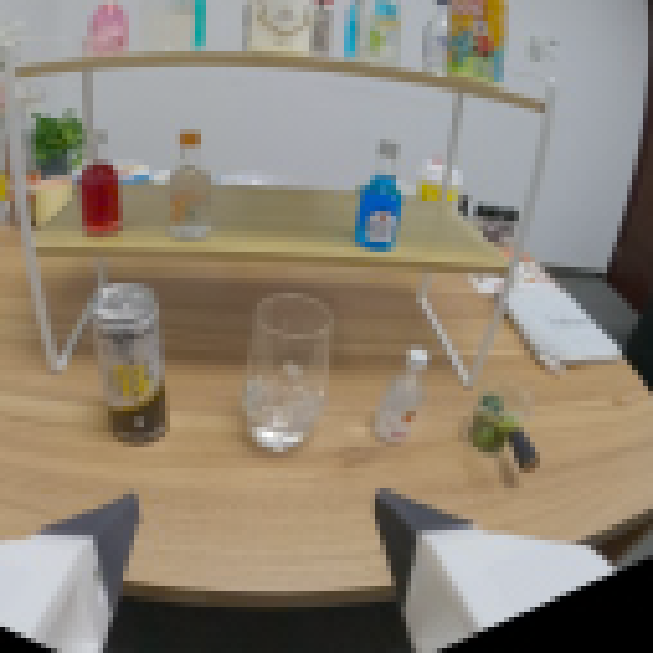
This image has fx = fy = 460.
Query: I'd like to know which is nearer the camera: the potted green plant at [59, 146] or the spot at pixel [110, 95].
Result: The potted green plant at [59, 146].
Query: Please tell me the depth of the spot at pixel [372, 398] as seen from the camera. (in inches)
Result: 19.1 inches.
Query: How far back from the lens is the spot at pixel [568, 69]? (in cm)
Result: 199.9 centimeters.
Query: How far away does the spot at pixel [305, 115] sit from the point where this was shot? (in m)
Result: 2.000 meters.
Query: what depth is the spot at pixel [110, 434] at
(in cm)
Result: 38.2 centimeters.
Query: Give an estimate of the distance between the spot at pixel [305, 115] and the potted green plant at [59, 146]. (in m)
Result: 1.190 meters.
